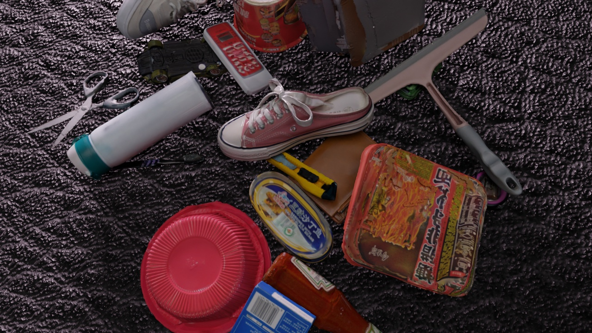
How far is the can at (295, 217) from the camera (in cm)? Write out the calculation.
Edges: (256, 176), (326, 256)
Actual size parallel to the image plane ≈ 15.2 cm
Size in the image = √((326 - 256)² + (256 - 176)²) = 106 px
Focal length ≈ 420 px
Distance from the camera = focal length × actual size / size in the image = 420 × 15.2 / 106 = 60.2 cm
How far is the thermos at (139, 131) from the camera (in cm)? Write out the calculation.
Edges: (73, 165), (202, 87)
Actual size parallel to the image plane ≈ 23.2 cm
Size in the image = √((202 - 73)² + (165 - 87)²) = 151 px
Distance from the camera = focal length × actual size / size in the image = 420 × 23.2 / 151 = 64.5 cm
